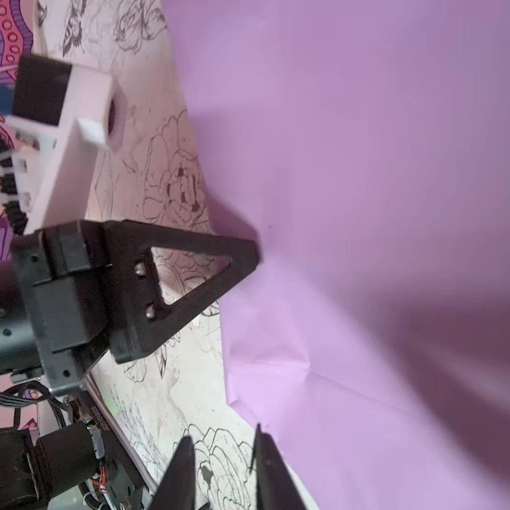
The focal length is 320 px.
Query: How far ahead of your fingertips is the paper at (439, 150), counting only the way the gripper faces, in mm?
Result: Something like 46 millimetres.
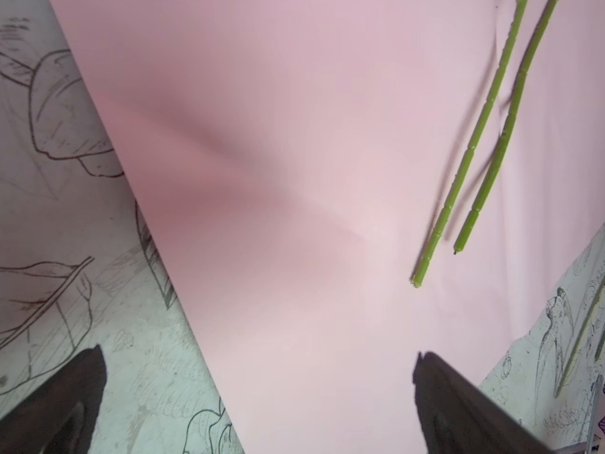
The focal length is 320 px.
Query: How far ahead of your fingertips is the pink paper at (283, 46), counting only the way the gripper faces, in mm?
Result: Something like 90 millimetres.
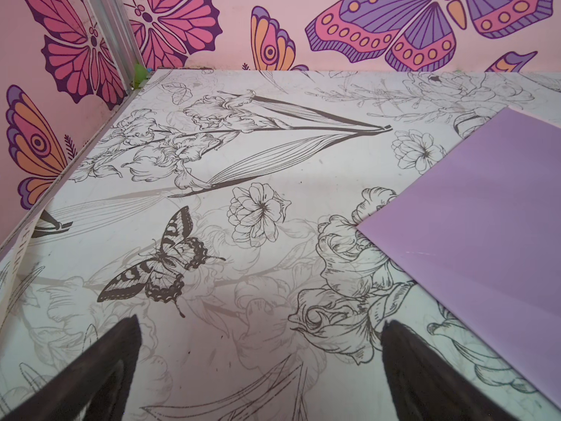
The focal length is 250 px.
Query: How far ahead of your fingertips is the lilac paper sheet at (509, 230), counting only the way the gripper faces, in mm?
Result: Something like 98 millimetres.
